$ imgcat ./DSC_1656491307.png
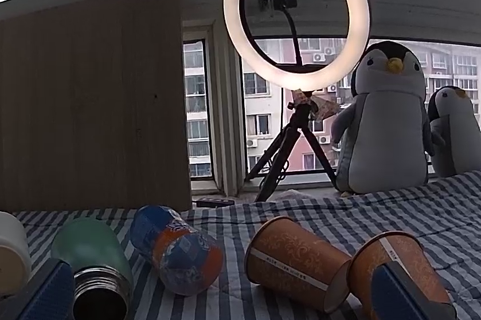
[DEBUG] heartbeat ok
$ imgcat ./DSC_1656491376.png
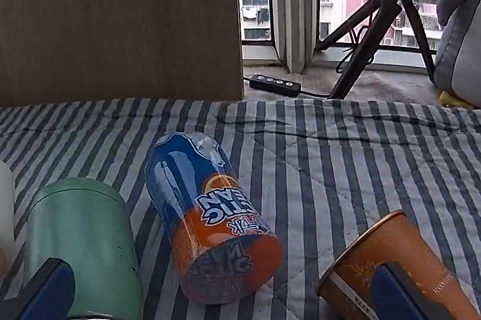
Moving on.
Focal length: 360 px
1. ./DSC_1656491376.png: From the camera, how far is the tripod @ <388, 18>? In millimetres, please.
342 millimeters
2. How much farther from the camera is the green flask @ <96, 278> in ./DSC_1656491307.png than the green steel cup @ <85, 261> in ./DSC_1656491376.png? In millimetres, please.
75 millimeters
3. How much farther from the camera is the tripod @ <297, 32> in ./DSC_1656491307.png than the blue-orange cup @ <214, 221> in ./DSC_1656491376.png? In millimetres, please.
391 millimeters
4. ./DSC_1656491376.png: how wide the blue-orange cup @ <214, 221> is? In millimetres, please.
55 millimeters
